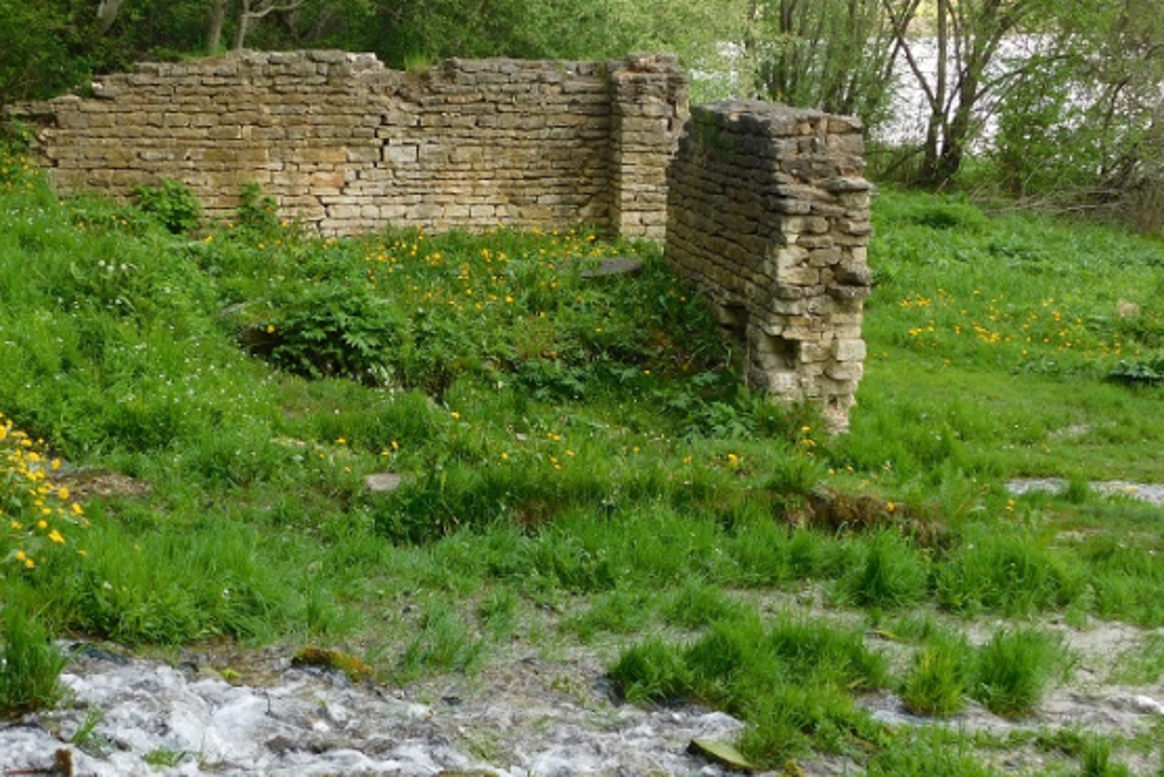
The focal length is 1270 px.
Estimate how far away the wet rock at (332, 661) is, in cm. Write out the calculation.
Endpoints: (295, 652), (373, 672)
True size ≈ 30.4 cm
Size in pixels = √((373 - 295)² + (672 - 652)²) = 81 px
Distance from the camera = focal length × true size / size in pixels = 1270 × 30.4 / 81 = 476.6 cm
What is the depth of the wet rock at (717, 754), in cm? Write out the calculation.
Endpoints: (690, 740), (755, 770)
True size ≈ 24.4 cm
Size in pixels = √((755 - 690)² + (770 - 740)²) = 72 px
Distance from the camera = focal length × true size / size in pixels = 1270 × 24.4 / 72 = 430.4 cm
